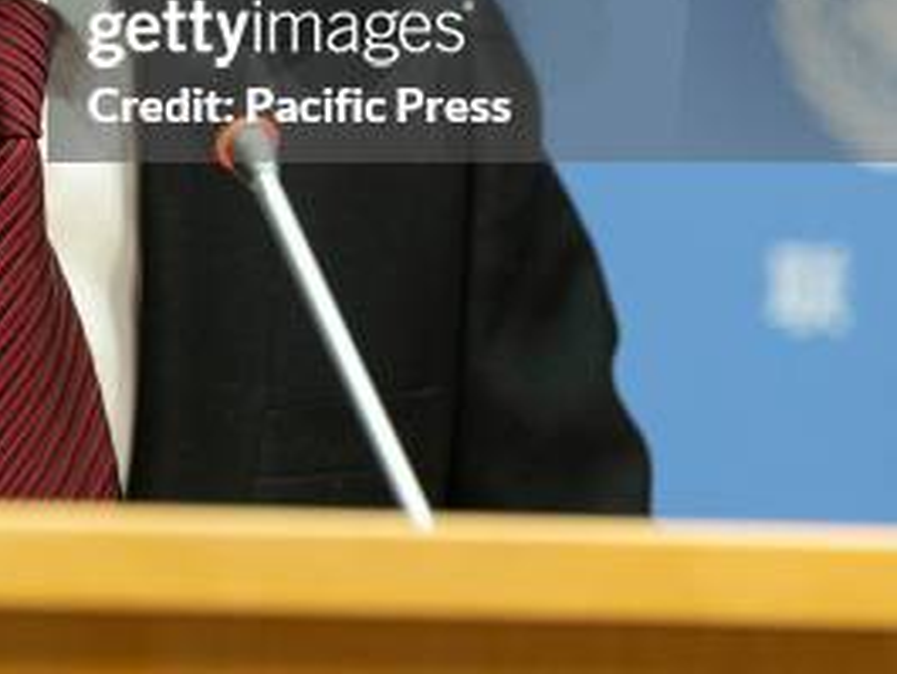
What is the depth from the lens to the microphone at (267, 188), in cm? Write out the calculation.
Edges: (241, 118), (406, 517)
Actual size across the view: about 10.0 cm
Apparent size = sqrt((406 - 241)^2 + (517 - 118)^2) = 432 px
Focal length: about 13770 px
Depth = focal length * actual size / apparent size = 13770 * 10.0 / 432 = 318.8 cm
